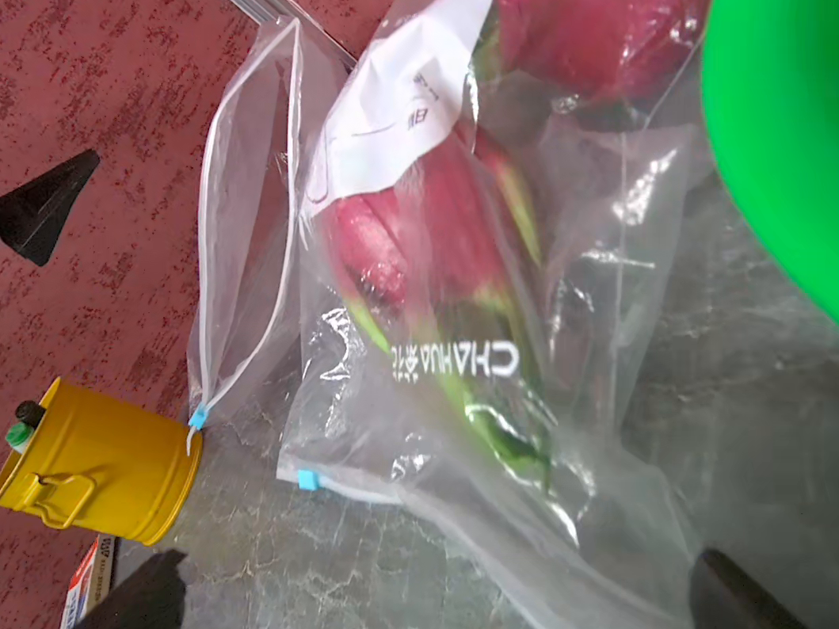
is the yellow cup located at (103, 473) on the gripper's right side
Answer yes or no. no
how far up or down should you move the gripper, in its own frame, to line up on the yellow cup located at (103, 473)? 203 mm down
